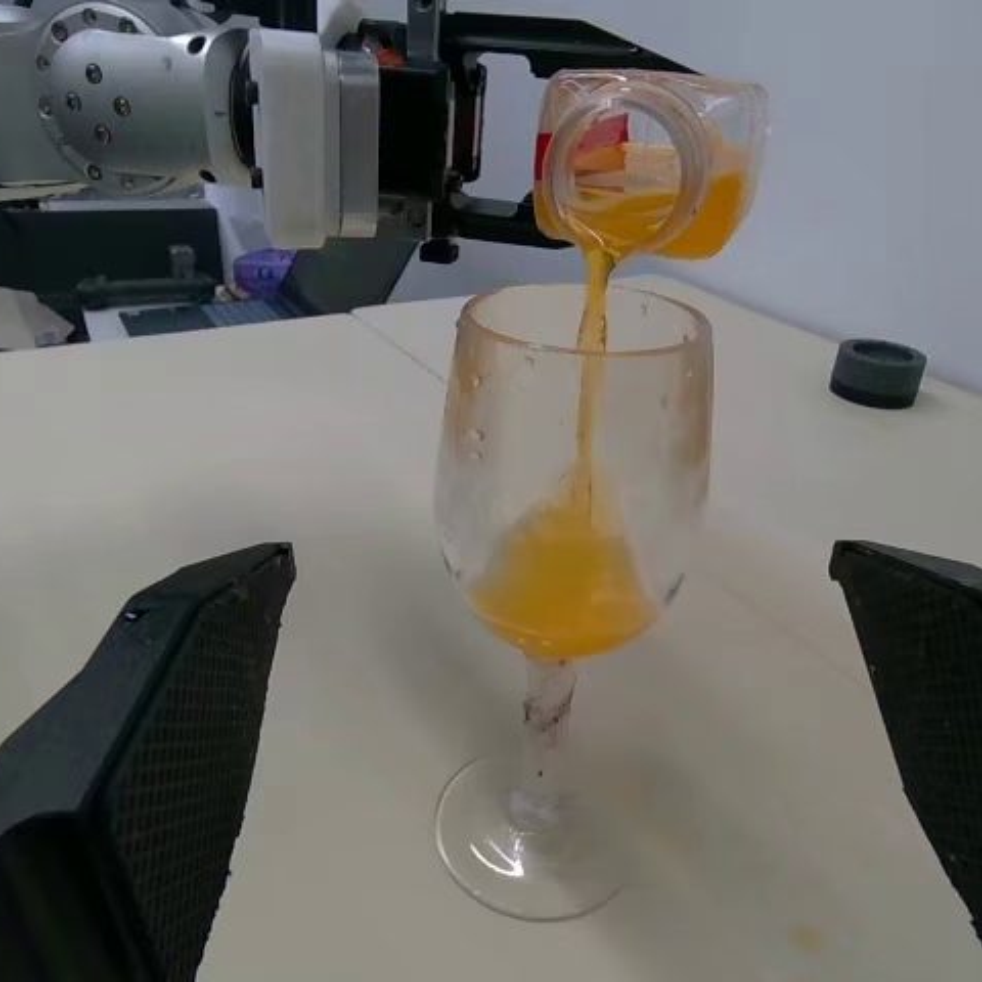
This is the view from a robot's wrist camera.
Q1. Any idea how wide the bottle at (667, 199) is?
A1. 0.052 m or so.

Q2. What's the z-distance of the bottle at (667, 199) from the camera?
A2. Close to 0.181 m.

